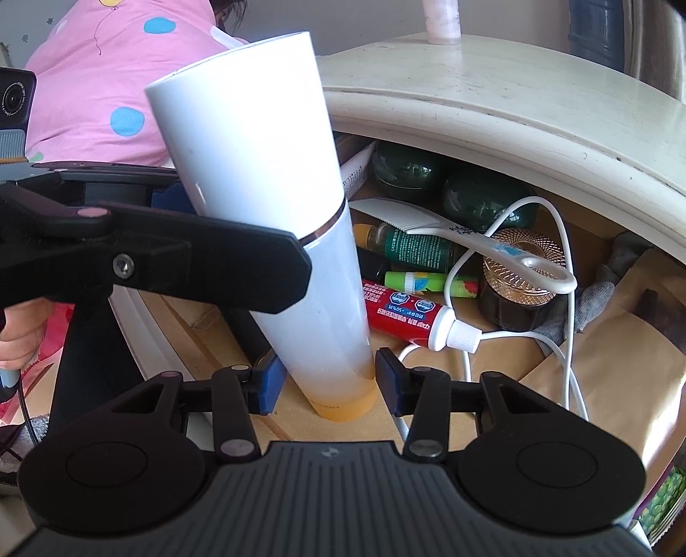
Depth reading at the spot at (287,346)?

11 cm

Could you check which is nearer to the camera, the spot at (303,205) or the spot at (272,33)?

the spot at (303,205)

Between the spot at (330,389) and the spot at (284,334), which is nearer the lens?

the spot at (284,334)

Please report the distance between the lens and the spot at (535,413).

7 cm

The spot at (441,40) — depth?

38 cm

